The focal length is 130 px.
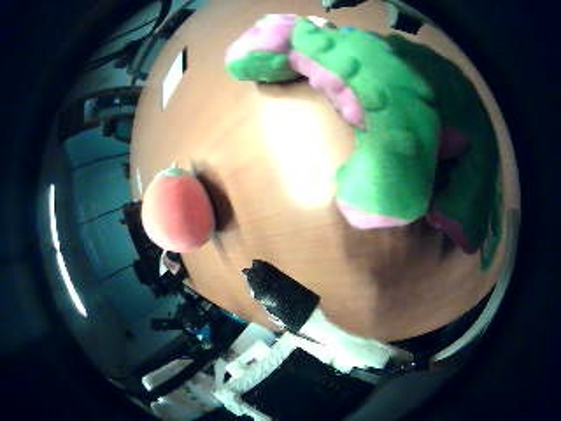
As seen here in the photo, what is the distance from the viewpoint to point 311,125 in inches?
3.92

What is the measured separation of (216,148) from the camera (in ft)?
0.518

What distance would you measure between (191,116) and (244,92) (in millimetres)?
120

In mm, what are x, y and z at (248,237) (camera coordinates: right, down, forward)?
(-39, 43, 175)

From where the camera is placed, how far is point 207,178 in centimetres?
18.3

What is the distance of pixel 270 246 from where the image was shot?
15.9cm

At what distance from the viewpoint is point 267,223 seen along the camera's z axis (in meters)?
0.151

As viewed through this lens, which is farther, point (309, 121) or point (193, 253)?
point (193, 253)

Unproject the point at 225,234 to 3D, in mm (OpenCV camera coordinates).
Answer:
(-82, 44, 199)

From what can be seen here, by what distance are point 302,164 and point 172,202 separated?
138 mm

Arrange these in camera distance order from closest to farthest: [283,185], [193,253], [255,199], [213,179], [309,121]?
1. [309,121]
2. [283,185]
3. [255,199]
4. [213,179]
5. [193,253]

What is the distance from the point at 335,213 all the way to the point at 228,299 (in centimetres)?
35.1

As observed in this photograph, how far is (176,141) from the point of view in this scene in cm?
21.0

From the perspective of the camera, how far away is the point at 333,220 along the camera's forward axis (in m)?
0.114

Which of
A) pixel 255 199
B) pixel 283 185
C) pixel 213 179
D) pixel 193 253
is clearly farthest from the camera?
pixel 193 253

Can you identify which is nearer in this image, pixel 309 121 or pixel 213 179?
pixel 309 121

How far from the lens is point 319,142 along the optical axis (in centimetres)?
10.1

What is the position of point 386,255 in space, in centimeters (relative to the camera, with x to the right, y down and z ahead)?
(10.4, 4.6, 9.6)

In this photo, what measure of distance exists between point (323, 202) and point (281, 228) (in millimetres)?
55

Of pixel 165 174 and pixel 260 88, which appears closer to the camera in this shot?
pixel 260 88

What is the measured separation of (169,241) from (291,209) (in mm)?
137

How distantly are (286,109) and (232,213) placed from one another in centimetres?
14.1

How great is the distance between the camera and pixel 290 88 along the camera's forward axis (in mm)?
95
